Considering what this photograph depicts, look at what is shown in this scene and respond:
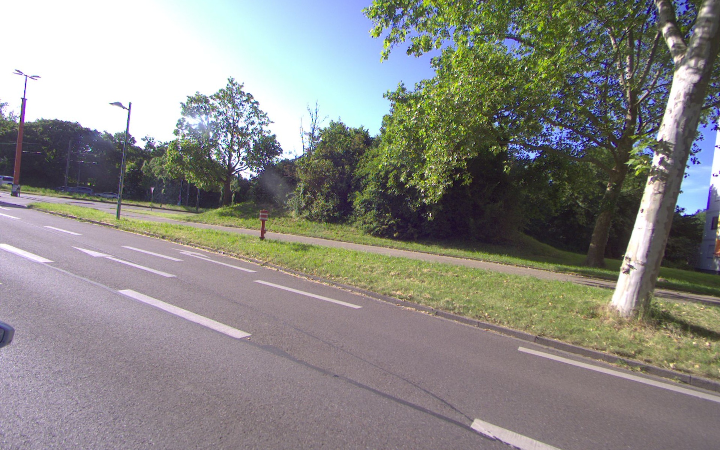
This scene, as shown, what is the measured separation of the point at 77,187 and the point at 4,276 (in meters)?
87.7

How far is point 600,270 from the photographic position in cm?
1536

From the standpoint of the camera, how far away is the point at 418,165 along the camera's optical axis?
56.4 feet

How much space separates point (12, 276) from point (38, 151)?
85.1m

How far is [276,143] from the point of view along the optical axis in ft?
100

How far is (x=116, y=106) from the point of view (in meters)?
19.3

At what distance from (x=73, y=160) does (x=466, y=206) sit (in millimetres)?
80795

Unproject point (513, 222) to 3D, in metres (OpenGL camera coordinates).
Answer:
(7.90, 0.63, -19.29)

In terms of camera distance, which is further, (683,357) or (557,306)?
(557,306)

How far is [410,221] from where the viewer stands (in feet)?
67.5

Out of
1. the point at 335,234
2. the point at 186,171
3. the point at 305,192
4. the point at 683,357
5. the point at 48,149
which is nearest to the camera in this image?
the point at 683,357

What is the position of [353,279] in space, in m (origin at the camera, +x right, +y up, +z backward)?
(-0.22, -1.13, -9.83)

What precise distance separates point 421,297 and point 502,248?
12114 millimetres

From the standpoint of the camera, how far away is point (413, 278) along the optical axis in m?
10.2

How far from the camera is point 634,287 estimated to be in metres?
6.96

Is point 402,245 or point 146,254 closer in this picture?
point 146,254

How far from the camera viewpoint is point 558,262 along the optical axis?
58.1ft

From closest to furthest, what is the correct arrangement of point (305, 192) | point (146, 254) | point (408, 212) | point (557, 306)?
point (557, 306) < point (146, 254) < point (408, 212) < point (305, 192)

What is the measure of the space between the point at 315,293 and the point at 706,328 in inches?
298

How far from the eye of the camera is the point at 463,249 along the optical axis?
1816 cm

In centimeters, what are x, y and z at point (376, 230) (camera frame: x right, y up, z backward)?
(81, 26, -2009)

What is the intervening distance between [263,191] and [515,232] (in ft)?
64.2

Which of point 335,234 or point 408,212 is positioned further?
point 335,234
